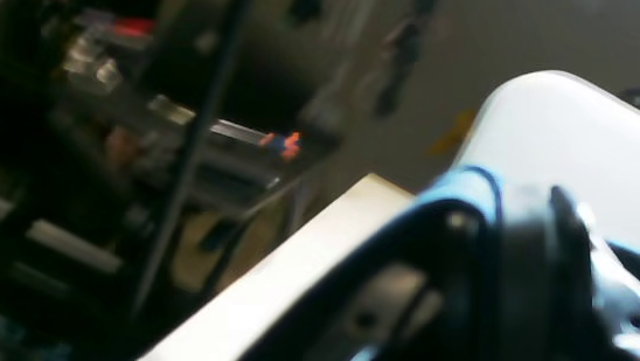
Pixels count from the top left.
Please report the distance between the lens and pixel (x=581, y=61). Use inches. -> 105.4 in
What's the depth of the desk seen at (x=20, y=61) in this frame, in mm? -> 1516 mm
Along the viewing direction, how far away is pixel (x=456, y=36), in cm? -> 273.0 cm
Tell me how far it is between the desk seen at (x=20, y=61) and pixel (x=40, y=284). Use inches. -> 18.4 in
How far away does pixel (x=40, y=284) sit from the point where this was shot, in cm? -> 158.5 cm
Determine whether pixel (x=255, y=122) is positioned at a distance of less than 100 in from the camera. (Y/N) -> Y
